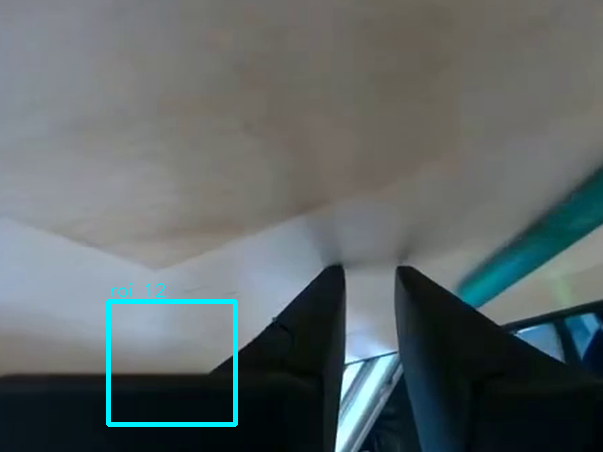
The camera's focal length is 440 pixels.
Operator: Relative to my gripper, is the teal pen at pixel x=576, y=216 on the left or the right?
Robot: right
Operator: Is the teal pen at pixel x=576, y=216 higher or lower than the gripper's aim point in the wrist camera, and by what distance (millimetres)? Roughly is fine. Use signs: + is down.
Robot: -20
